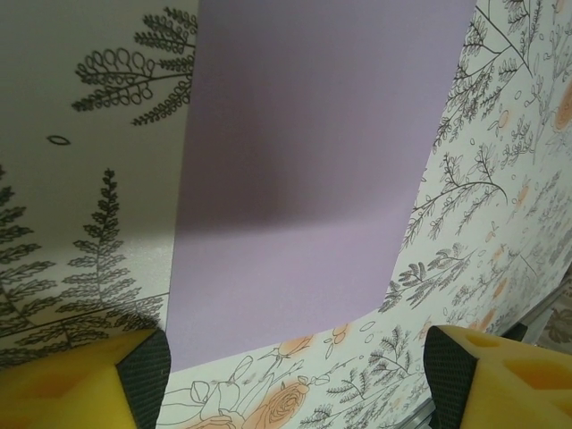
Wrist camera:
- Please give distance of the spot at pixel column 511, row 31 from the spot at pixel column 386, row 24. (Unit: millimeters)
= 82
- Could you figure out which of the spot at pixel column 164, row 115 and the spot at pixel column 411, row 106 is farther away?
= spot at pixel column 411, row 106
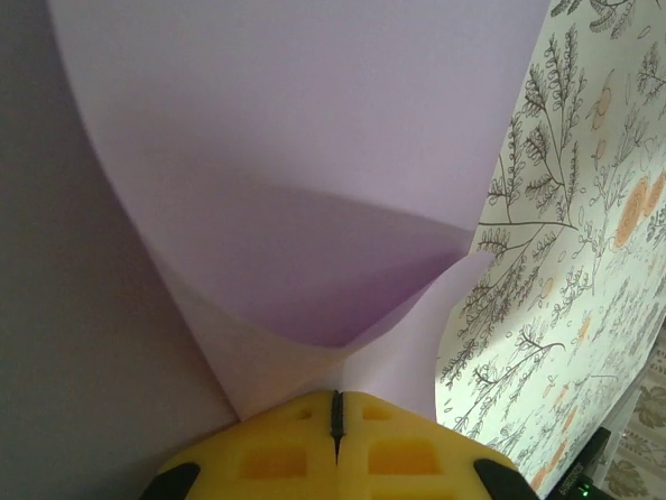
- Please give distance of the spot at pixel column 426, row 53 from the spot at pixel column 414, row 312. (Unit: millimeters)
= 57
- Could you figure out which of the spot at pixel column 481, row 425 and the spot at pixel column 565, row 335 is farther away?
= spot at pixel column 565, row 335
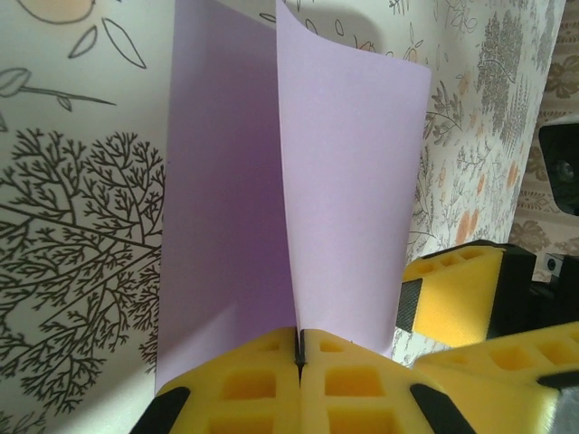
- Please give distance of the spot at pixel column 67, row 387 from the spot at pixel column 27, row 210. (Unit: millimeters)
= 40
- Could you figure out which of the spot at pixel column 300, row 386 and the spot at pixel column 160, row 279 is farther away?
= spot at pixel column 160, row 279
